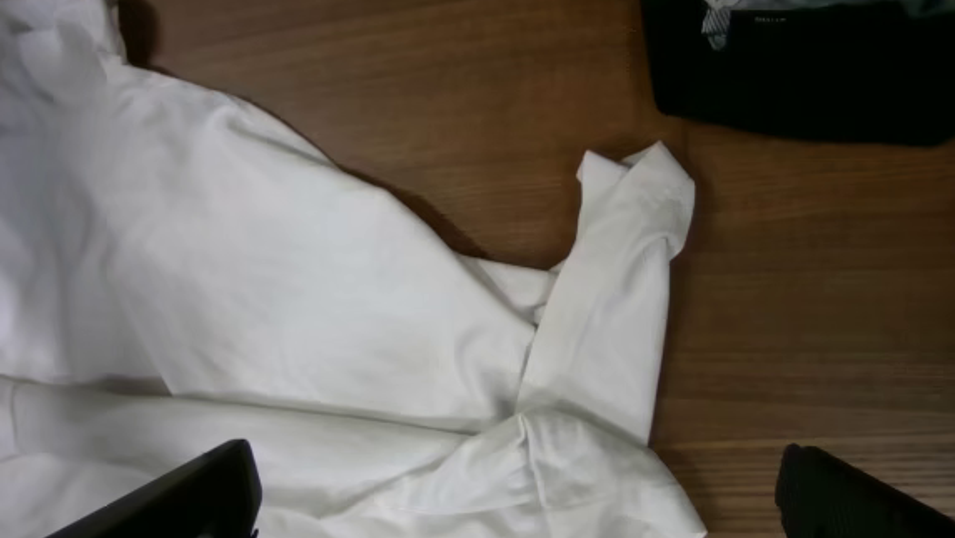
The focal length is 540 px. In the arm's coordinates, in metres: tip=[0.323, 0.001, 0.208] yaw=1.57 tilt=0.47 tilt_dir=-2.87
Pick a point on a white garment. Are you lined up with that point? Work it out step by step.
White garment: at (428, 378)
Where the gripper would land: (581, 343)
Offset right in the picture ≈ -0.092 m
Offset up in the picture ≈ -0.025 m
Picture right, in the arm's axes = (cos(yaw), sin(yaw)) = (cos(1.57), sin(1.57)) = (0.001, 1.000)
Picture up, in the arm's axes = (-sin(yaw), cos(yaw)) = (-1.000, 0.001)
Move = offset right × picture right + offset up × picture up = -0.092 × (0.001, 1.000) + (-0.025) × (-1.000, 0.001) = (0.025, -0.092) m
Target = tip + move = (0.323, 0.001) + (0.025, -0.092) = (0.348, -0.091) m
Length of the move = √(0.025² + (-0.092)²) = 0.095 m
Lined up (within 0.02 m)? 0.095 ≥ 0.02, so no
